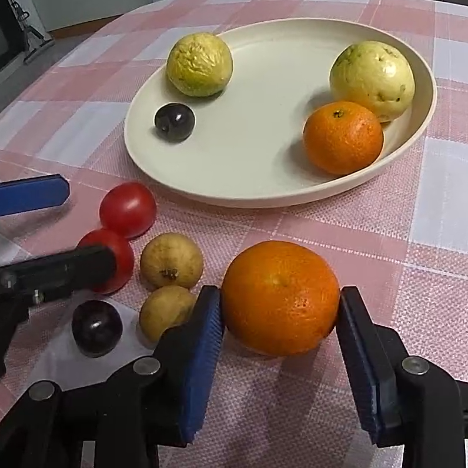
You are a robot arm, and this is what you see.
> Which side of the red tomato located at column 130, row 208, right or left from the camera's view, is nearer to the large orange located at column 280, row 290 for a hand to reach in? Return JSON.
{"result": "right"}
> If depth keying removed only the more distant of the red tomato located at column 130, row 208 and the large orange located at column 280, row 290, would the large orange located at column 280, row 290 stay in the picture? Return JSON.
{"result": "yes"}
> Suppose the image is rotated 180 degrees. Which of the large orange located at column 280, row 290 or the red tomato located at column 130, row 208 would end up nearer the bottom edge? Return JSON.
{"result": "the red tomato"}
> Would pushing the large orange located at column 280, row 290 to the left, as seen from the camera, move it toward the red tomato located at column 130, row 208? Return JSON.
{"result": "yes"}
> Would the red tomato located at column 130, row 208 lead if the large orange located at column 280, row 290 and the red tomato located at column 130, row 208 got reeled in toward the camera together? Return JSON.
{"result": "no"}
